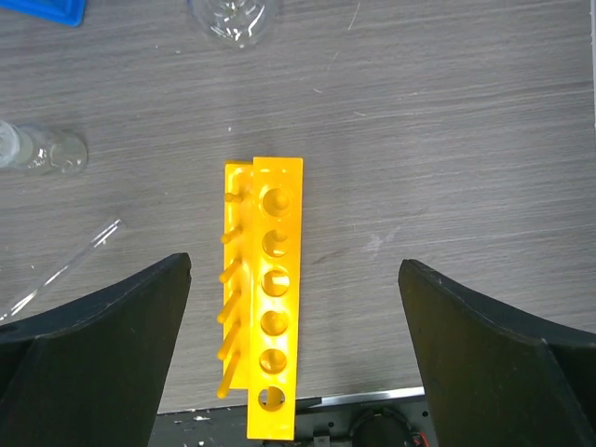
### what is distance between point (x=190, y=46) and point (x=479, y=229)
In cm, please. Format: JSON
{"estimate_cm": 34.6}

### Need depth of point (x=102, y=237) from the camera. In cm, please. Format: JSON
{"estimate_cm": 37.2}

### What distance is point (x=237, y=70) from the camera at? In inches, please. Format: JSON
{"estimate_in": 14.2}

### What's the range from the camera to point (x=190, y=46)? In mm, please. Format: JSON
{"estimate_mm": 358}

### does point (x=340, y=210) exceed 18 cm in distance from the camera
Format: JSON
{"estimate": true}

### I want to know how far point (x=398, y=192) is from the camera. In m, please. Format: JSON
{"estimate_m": 0.372}

